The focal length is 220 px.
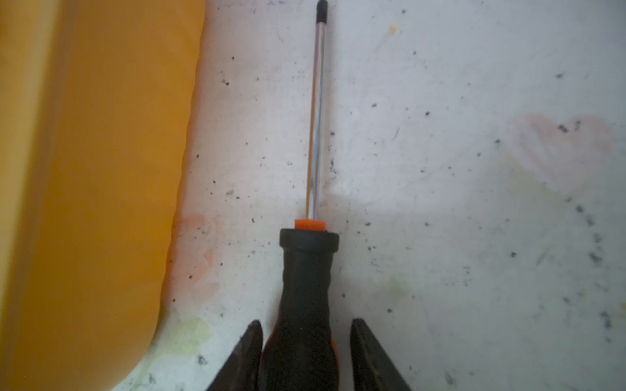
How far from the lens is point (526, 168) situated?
9.3cm

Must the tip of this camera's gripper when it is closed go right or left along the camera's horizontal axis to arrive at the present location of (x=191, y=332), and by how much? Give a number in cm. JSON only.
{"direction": "left", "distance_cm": 5.7}

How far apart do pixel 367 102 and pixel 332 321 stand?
97 mm

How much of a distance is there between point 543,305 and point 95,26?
0.586 feet

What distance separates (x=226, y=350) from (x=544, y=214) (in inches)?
5.92

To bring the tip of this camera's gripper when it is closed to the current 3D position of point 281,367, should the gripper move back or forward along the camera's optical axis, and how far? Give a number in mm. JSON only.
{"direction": "back", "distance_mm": 20}

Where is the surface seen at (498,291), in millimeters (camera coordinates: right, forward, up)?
(79, 91, -33)

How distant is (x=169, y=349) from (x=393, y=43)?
17.9 cm

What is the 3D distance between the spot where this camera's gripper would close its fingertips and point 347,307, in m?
0.02

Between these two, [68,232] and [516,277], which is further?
[516,277]

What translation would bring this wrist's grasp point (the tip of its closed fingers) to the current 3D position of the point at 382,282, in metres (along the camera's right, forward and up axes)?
(0.034, 0.003, 0.018)

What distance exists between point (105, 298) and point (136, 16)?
91 millimetres

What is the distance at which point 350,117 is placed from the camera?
10.6 cm

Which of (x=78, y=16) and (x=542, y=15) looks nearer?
(x=78, y=16)

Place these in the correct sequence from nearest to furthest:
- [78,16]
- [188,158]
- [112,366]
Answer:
[78,16], [112,366], [188,158]

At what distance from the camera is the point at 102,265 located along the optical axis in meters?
0.07

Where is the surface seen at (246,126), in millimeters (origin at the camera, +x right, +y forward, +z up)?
(-32, 114, 38)

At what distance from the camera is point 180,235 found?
0.375 feet

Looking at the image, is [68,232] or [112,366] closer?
[68,232]

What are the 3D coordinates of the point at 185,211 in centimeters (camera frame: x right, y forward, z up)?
(-6.4, 11.5, -0.3)

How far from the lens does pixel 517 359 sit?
8.7cm

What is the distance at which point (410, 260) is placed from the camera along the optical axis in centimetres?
9.7

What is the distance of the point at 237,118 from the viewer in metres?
0.12

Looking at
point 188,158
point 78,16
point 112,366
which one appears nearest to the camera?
point 78,16

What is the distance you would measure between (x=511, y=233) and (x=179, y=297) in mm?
155

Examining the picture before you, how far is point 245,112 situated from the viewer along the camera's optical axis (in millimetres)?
115

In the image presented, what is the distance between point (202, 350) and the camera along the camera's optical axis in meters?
0.11
